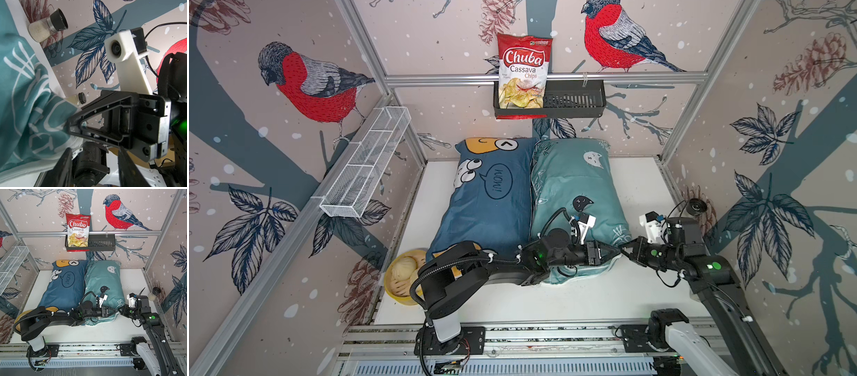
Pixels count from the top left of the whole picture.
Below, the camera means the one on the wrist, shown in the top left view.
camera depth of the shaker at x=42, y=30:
37.7 centimetres
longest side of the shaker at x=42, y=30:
13.8 centimetres
